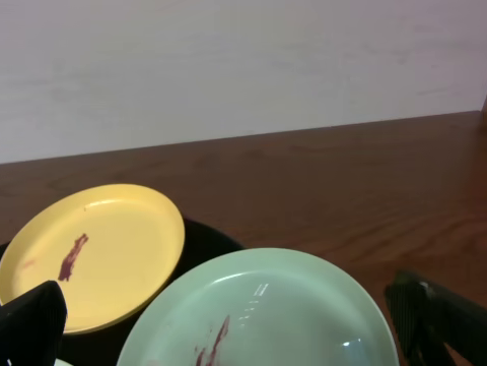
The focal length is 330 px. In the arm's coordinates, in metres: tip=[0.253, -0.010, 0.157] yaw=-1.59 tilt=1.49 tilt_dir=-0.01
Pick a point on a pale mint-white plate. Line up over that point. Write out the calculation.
Pale mint-white plate: at (266, 308)
Spot straight below the gripper: below the image
Offset right in the image ≈ 0.028 m
Offset up in the image ≈ 0.124 m
Image right, in the arm's axes = (cos(yaw), sin(yaw)) = (cos(-1.59), sin(-1.59)) = (-0.019, -1.000)
Image up, in the arm's axes = (-sin(yaw), cos(yaw)) = (1.000, -0.019)
Move = offset right * image right + offset up * image up = 0.028 * (-0.019, -1.000) + 0.124 * (1.000, -0.019) = (0.123, -0.030) m
New position = tip + move = (0.253, -0.010) + (0.123, -0.030) = (0.376, -0.040) m
Distance to move = sqrt(0.123^2 + (-0.030)^2) = 0.127 m
Lined up before moving (within 0.02 m)? 0.127 >= 0.02, so no
